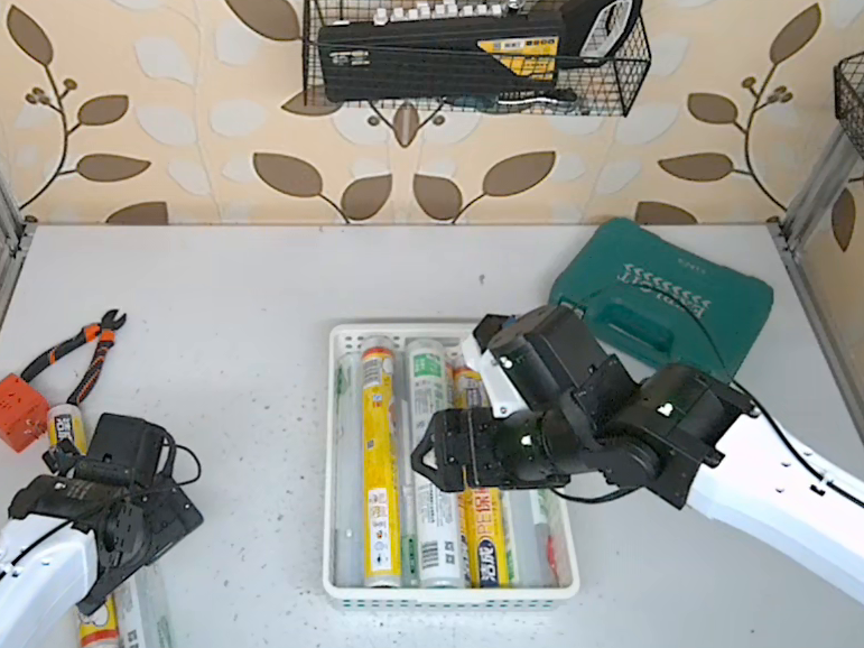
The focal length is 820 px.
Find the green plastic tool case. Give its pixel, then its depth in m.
(649, 293), 1.089 m
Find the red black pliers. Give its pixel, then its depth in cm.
(103, 333), 109.5 cm
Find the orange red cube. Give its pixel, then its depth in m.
(11, 409), 0.969 m
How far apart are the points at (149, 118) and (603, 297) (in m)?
0.65
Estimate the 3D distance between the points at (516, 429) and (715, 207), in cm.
75.7
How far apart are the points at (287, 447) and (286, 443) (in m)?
0.007
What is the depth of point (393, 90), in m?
0.88
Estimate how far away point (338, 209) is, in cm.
124.7
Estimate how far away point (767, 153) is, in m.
1.16
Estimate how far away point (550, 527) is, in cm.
89.5
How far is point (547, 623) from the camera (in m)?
0.87
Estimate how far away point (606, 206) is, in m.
1.24
